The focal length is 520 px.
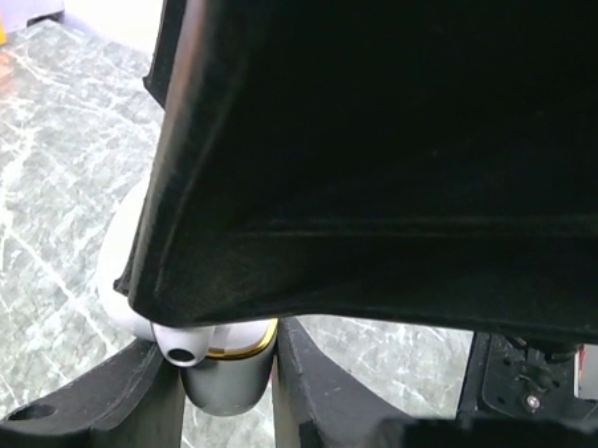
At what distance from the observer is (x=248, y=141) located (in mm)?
51

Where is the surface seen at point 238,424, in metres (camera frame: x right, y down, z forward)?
(-0.043, 0.142, 0.357)

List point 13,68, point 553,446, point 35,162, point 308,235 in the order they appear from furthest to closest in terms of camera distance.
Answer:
point 13,68 > point 35,162 > point 308,235 > point 553,446

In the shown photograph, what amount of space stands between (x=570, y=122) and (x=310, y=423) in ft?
0.161

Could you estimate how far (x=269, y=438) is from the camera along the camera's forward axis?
0.354 metres

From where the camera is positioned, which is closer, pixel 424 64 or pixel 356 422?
pixel 424 64

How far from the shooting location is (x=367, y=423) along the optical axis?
7.4cm

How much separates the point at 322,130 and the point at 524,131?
20mm

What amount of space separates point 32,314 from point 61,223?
0.357 ft

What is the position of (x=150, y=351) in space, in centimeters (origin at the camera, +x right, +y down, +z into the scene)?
(-3.0, 2.6, 10.2)

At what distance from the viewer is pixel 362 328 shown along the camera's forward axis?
0.446m

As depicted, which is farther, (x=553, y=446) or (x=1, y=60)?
(x=1, y=60)

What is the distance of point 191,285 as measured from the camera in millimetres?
72

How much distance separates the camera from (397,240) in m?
0.067

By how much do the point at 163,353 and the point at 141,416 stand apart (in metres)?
0.025

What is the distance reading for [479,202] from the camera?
54mm

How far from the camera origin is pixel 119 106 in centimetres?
63.7

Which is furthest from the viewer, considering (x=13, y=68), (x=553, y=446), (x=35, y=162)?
(x=13, y=68)

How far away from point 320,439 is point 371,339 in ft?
1.272

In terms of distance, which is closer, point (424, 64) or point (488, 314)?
point (424, 64)

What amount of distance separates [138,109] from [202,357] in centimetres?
59.0

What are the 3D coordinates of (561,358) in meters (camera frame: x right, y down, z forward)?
(0.220, 0.114, 0.448)

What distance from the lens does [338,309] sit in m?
0.077
